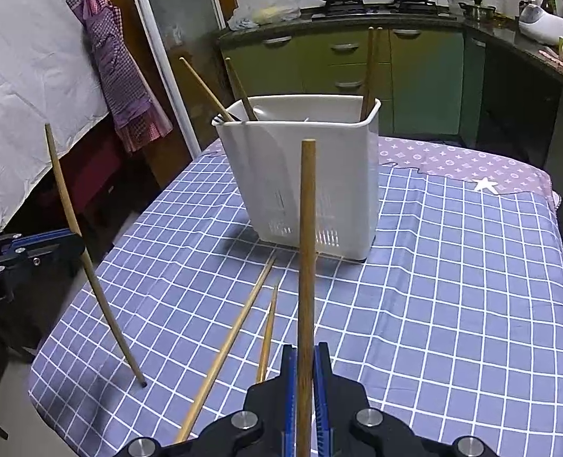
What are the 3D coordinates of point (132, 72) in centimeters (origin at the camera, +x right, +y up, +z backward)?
(-59.3, 64.5, -110.9)

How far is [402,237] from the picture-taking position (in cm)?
35.0

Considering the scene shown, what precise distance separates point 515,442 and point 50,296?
201.9 cm

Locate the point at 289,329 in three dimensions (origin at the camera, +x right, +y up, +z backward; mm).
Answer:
(7, -94, -295)

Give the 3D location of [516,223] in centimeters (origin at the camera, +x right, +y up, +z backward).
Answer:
(29.0, 1.7, -33.1)

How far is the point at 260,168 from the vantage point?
0.304 metres

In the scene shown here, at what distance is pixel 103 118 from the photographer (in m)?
1.213

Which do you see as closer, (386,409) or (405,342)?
(386,409)

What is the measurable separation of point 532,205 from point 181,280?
466mm

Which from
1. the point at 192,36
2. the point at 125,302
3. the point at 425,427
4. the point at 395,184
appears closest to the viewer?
the point at 425,427

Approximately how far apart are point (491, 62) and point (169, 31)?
4.427ft

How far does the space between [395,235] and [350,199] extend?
103 mm

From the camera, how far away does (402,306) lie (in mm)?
287

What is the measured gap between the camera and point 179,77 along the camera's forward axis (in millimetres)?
1256

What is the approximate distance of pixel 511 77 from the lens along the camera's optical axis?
0.919 metres

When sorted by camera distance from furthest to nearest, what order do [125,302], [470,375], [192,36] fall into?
[192,36] > [125,302] > [470,375]

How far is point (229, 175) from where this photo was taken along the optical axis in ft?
1.736

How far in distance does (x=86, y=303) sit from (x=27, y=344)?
58.04 inches

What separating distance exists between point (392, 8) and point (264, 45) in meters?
0.776

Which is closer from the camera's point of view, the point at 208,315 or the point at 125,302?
the point at 208,315

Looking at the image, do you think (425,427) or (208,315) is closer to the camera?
(425,427)

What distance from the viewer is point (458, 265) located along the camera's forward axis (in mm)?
307

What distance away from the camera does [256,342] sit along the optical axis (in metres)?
0.291
